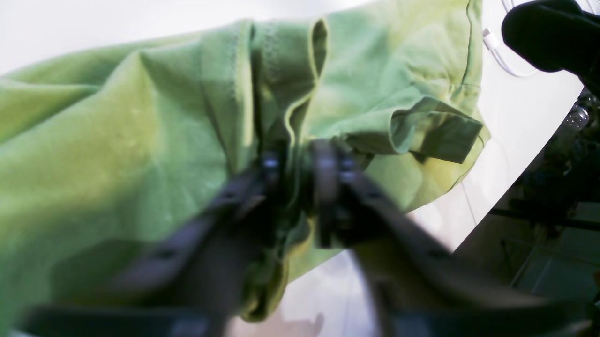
<question>What's the z-distance of the sleeve at pixel (x=431, y=131) from the camera?</question>
<answer>8 inches</answer>
<question>What's the z-distance of the surface at (x=62, y=142) from the camera?</question>
<answer>4 inches</answer>
<question>What's the z-distance of the surface at (x=35, y=159) from the camera?</question>
<answer>4 inches</answer>
<question>What's the z-distance of the surface at (x=490, y=243) from the camera?</question>
<answer>67 inches</answer>
